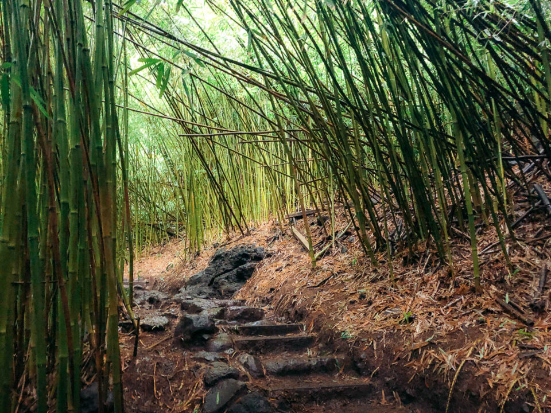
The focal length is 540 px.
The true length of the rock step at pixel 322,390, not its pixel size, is 0.79 m.
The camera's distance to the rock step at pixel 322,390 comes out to 4.15 m.
